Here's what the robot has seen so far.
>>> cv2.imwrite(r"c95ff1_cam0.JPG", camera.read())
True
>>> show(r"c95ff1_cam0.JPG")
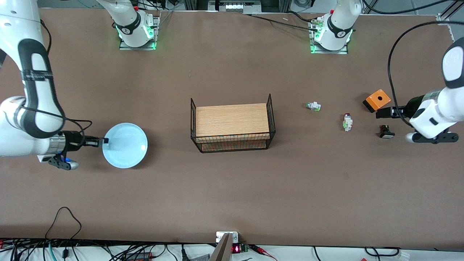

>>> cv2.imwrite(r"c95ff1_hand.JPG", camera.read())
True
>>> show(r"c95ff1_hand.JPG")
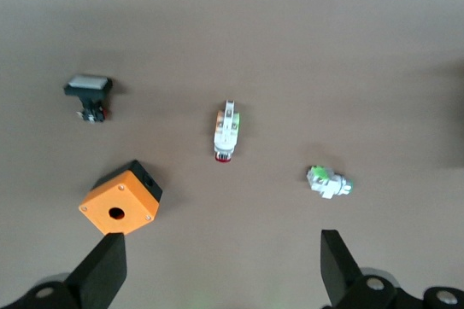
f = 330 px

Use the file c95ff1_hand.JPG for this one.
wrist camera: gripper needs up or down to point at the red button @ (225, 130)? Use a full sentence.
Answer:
In the camera picture, the jaws need to travel toward the red button @ (225, 130) by going up.
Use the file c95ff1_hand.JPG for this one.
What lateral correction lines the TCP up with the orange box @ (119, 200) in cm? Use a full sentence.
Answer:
Compared with the fingertips, the orange box @ (119, 200) sits off to the side by 15.8 cm to the left.
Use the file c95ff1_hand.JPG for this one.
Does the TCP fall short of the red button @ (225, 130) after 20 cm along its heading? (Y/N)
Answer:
Y
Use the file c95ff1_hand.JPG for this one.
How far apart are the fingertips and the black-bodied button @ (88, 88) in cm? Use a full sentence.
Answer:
The gap between the jaw tips and the black-bodied button @ (88, 88) is about 32.3 cm.
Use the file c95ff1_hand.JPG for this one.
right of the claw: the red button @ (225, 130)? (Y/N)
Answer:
N
